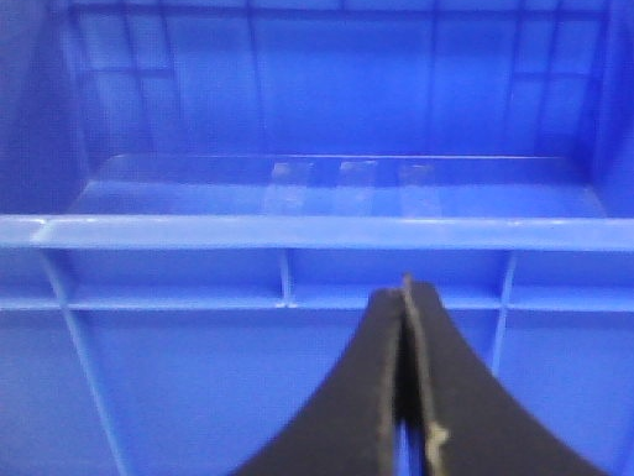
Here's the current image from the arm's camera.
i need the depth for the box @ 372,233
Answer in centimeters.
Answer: approx. 16.7 centimetres
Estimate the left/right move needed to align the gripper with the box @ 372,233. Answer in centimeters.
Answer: left 0.8 centimetres
